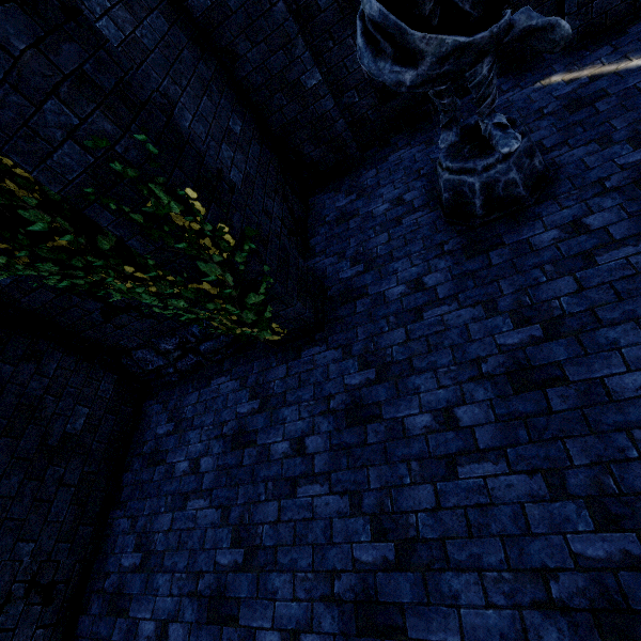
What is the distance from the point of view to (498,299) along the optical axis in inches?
124

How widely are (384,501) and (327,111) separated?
16.3 ft

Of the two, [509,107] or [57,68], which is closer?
[57,68]

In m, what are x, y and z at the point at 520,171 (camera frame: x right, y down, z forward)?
(1.96, -1.45, 3.33)

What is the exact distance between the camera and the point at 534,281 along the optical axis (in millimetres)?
3067

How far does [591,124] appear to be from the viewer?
3.61 m

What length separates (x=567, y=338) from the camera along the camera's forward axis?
2.69 m

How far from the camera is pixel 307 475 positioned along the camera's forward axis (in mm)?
3273

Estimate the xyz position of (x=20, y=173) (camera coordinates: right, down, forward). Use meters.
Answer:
(-2.33, -1.14, 2.69)

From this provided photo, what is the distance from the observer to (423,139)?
5.03m

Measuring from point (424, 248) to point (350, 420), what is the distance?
6.95ft

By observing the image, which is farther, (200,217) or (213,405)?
(213,405)

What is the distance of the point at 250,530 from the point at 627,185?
187 inches

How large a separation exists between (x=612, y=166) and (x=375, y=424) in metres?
3.33

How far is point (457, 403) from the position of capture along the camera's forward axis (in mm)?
2882

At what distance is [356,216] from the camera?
4.94 m

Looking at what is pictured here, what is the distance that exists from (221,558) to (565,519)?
296cm

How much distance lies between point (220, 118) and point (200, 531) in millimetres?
4668

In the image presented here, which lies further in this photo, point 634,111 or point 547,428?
point 634,111

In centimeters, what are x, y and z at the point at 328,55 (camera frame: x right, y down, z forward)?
(11, -356, 462)

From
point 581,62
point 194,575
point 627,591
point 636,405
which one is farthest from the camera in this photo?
point 581,62

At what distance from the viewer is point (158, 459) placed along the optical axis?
451cm

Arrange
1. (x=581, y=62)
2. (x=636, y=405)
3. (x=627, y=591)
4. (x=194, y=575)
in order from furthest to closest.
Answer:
(x=581, y=62) → (x=194, y=575) → (x=636, y=405) → (x=627, y=591)
